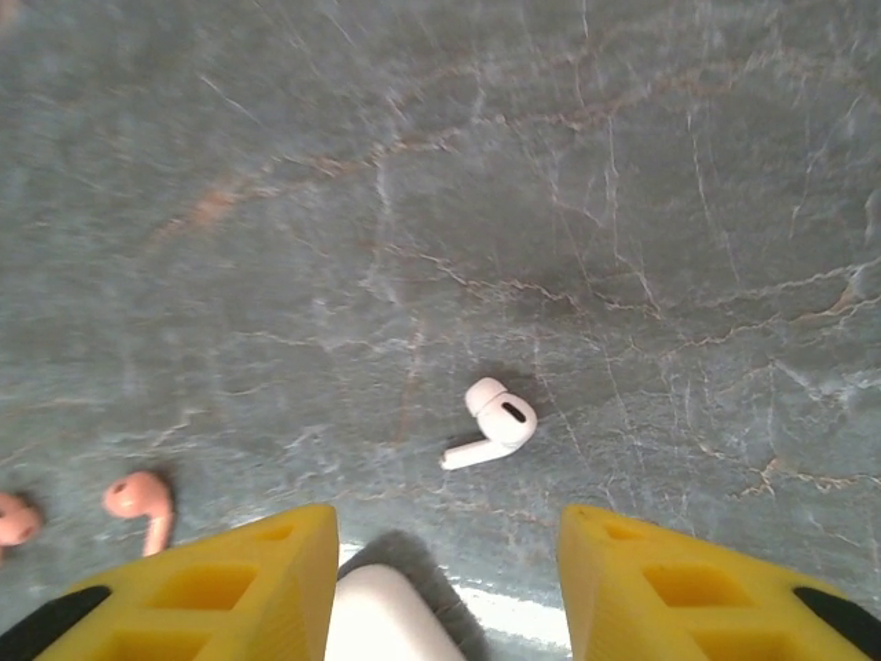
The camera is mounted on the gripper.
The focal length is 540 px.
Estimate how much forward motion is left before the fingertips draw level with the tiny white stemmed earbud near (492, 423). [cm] 5.7 centimetres
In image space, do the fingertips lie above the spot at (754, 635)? yep
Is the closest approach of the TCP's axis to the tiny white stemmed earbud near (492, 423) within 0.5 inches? nope
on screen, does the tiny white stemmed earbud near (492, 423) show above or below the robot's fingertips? above
